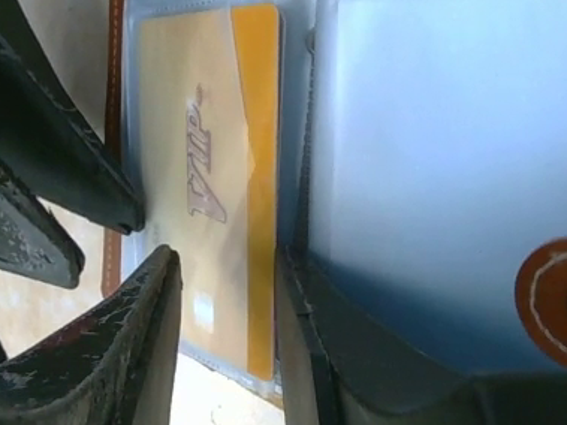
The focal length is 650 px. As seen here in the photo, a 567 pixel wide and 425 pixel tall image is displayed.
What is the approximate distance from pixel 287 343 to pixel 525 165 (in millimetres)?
54

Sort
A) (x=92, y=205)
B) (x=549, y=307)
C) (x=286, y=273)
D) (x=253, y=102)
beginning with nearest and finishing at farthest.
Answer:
1. (x=549, y=307)
2. (x=286, y=273)
3. (x=253, y=102)
4. (x=92, y=205)

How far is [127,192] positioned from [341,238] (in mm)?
69

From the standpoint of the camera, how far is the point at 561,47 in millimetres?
103

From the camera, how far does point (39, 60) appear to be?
17.3 cm

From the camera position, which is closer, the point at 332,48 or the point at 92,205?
the point at 332,48

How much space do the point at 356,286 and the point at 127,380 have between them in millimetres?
63

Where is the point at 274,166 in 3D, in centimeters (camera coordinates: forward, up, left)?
(14.7, 1.0, 0.2)

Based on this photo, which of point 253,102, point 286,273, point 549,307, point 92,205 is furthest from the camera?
point 92,205

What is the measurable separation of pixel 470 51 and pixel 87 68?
14.3cm

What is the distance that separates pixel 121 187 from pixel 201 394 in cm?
6.4

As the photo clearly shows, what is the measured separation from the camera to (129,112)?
7.29 inches

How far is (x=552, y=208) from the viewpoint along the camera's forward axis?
0.11 m

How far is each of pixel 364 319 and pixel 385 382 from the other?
0.03 meters

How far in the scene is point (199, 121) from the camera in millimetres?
164

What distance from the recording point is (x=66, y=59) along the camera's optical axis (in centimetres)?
22.3

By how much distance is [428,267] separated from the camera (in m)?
0.12

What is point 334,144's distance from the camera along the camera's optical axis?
0.14 metres

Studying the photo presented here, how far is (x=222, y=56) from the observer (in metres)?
0.15

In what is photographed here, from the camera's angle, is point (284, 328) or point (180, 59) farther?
point (180, 59)

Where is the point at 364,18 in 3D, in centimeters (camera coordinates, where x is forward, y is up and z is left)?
(12.8, 3.9, -1.6)

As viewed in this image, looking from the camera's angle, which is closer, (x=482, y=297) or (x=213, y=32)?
(x=482, y=297)

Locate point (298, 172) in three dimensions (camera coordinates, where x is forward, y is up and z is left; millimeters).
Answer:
(149, 9, -3)
